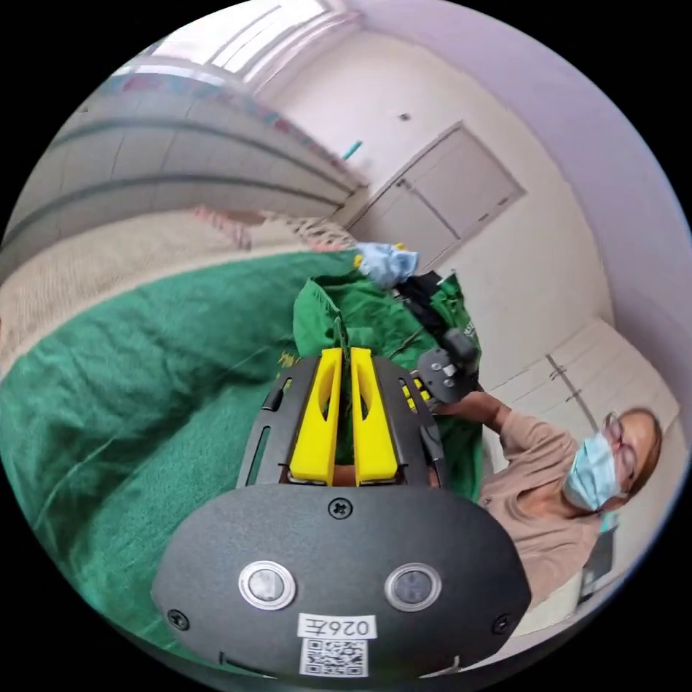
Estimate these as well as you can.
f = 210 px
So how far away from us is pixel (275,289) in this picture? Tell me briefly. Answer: 1.7 feet or so.
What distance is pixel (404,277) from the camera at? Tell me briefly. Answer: 3.2 feet or so.
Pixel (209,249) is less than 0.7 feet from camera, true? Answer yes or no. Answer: no
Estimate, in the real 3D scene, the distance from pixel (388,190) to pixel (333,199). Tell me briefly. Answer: It comes to 2.5 feet.
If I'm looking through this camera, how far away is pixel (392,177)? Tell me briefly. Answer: The camera is 7.0 feet from pixel (392,177).
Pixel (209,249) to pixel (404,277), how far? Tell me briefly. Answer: Roughly 2.8 feet.
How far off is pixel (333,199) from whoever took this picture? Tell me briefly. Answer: I'd estimate 7.1 feet.
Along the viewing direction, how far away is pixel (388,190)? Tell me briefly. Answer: Estimated at 7.4 feet.
